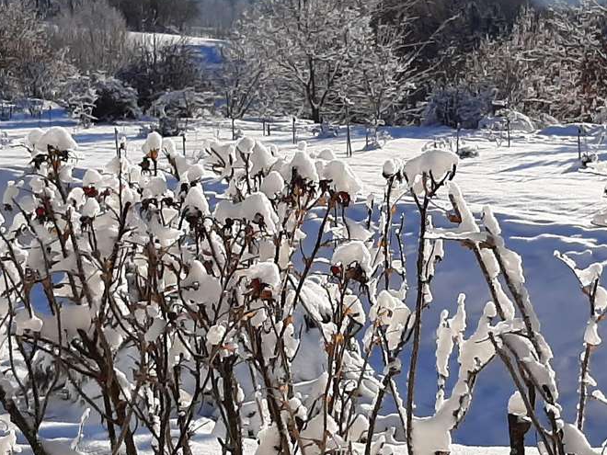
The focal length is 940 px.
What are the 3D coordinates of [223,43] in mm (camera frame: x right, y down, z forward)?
(-2707, -6303, 32769)

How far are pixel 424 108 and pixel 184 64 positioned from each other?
4666mm

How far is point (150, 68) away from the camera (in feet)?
59.2

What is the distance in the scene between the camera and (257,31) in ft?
73.8

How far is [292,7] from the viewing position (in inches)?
822

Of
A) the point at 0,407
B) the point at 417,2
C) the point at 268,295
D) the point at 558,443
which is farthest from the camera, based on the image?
the point at 417,2

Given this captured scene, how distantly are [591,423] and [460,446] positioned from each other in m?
1.51

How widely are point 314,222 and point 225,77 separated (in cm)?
1903

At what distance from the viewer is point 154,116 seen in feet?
54.3

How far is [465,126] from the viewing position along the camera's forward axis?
53.2ft

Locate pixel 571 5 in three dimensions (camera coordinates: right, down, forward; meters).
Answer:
(7.43, -6.20, 25.43)

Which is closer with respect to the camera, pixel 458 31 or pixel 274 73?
pixel 274 73

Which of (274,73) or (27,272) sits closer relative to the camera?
(27,272)

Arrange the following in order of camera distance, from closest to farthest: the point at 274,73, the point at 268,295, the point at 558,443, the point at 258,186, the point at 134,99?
1. the point at 558,443
2. the point at 268,295
3. the point at 258,186
4. the point at 134,99
5. the point at 274,73

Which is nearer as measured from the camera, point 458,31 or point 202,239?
point 202,239

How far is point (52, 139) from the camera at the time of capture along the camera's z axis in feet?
6.47

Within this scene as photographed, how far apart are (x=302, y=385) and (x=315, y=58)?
16405 millimetres

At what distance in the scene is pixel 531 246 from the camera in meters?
6.50

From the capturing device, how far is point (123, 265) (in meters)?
2.28

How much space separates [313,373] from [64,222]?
2724 mm

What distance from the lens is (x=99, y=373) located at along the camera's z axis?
6.12 ft

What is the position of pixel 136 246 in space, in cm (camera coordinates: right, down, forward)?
(-39, 5, 231)

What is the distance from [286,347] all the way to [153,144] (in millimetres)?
655
